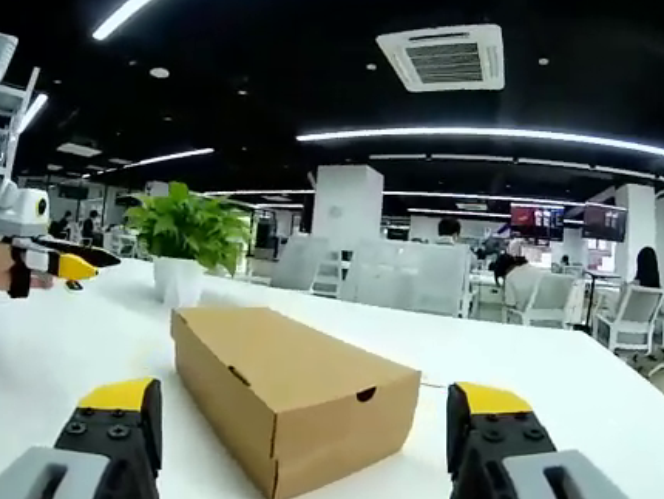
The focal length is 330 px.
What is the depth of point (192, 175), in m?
5.249
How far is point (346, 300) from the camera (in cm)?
123.0
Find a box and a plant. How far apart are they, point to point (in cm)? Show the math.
Box: at (306, 407), depth ~ 19.8 cm
Plant: at (182, 224), depth ~ 81.3 cm
Offset in the image plane ~ 33.2 cm
Depth offset = 81.3 - 19.8 = 61.5 cm
Straight-line distance = sqrt(offset in the image plane**2 + depth offset**2) = sqrt(33.2**2 + 61.5**2) = 69.9 cm
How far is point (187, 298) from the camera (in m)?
0.857
